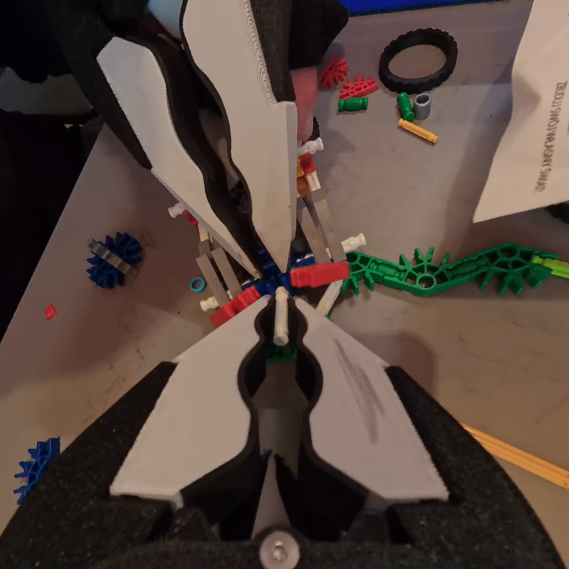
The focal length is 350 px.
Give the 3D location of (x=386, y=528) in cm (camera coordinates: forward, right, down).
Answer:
(5.3, 1.7, 4.1)

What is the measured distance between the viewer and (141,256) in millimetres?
237

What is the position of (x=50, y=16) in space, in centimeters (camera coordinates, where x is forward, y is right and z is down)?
(14.7, -9.0, -10.0)

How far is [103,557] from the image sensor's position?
0.158ft

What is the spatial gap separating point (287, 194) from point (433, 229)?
92 mm

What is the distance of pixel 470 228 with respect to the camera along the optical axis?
186 millimetres

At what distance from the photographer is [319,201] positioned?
0.554 ft

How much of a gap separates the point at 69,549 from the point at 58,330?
215 mm

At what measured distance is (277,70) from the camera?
126 millimetres

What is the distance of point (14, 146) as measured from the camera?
0.309 meters

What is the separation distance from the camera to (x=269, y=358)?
0.173 meters

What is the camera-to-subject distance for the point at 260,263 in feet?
0.534

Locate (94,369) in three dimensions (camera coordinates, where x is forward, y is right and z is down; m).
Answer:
(0.207, -0.118, 0.054)

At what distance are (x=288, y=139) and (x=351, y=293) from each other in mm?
84

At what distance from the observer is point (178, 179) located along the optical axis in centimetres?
15.3
